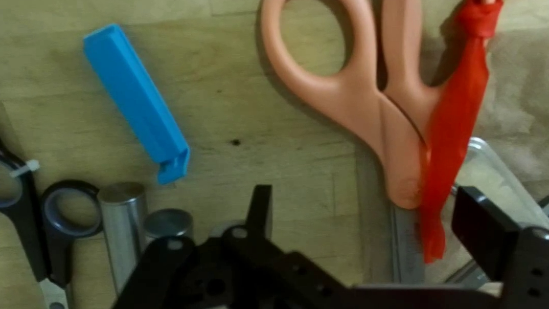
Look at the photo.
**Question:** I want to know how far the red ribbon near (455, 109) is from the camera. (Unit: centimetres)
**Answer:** Its depth is about 14.1 cm.

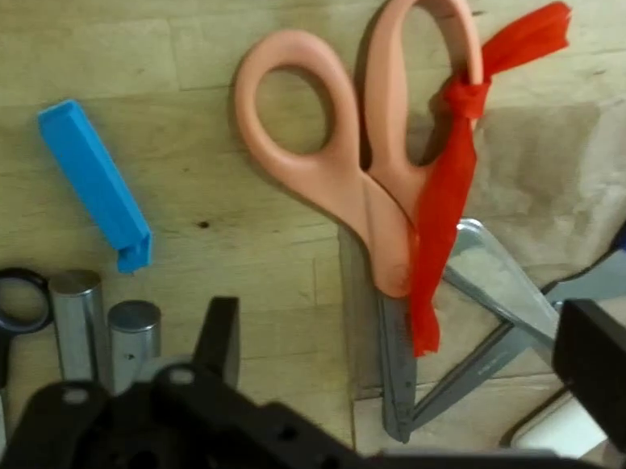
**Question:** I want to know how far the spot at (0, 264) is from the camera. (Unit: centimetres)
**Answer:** Its depth is about 22.1 cm.

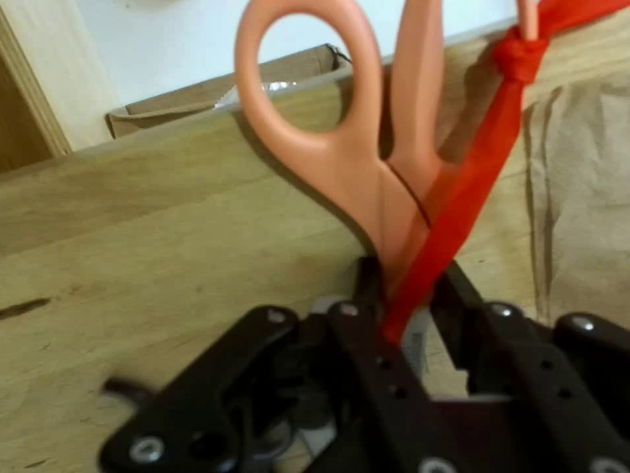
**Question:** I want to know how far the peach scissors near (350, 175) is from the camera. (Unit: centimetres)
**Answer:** Its depth is about 14.9 cm.

